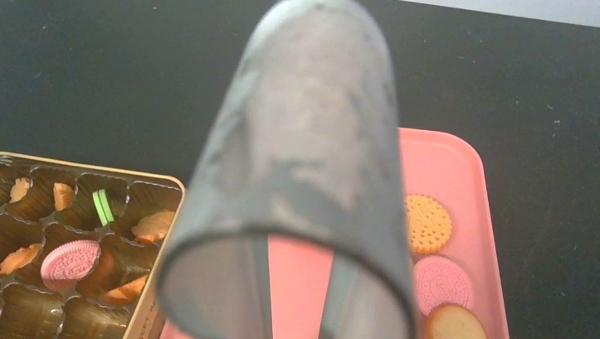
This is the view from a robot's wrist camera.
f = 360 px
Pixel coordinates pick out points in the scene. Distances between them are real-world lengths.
dist the point at x=417, y=280 to the point at x=527, y=157: 168 millimeters.
distance camera to the point at x=437, y=224: 277 millimeters.
the point at x=437, y=224 distance from the point at x=528, y=70: 238 millimeters.
camera depth of the point at x=250, y=16: 469 millimeters.
